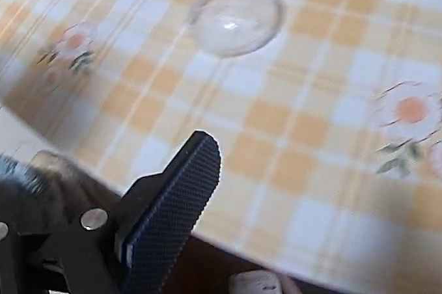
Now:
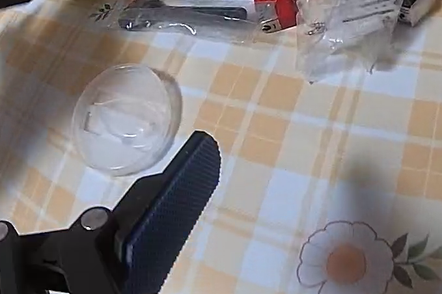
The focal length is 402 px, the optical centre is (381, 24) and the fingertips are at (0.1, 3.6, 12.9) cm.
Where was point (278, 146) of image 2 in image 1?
[360, 36]
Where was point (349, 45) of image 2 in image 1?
out of view
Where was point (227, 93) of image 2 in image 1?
[321, 2]
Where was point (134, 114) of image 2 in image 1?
[242, 15]
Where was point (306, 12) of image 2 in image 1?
out of view
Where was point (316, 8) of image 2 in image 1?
out of view
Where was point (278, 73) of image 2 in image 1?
out of view
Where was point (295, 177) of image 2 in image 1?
[373, 55]
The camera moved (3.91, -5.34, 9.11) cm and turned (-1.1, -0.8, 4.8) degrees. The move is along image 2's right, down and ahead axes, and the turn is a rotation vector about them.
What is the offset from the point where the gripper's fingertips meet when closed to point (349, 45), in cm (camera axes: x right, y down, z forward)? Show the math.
Same point in image 1: out of view, so can't triangulate
Depth ~ 20.1 cm
Right of the camera = (x - centre x) * depth / focal length = (349 - 381) * 20.1 / 402 = -1.6 cm
Down from the camera = (y - centre y) * depth / focal length = (45 - 24) * 20.1 / 402 = 1.1 cm
From the fingertips = (right, down, depth) - fingertips = (-1.6, 1.1, 20.1) - (0.1, 3.6, 12.9) = (-1.7, -2.5, 7.2) cm
Is that point where the fingertips would close? no
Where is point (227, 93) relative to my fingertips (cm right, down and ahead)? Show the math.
Same point in image 1: (321, 2)
Lens distortion: too large to triangulate
Depth ~ 19.7 cm
Right of the camera ~ -8.1 cm
Down from the camera ~ 3.6 cm
From the fingertips = (right, down, depth) - fingertips = (-8.1, 3.6, 19.7) - (0.1, 3.6, 12.9) = (-8.2, 0.0, 6.8) cm
Is that point where the fingertips would close? no
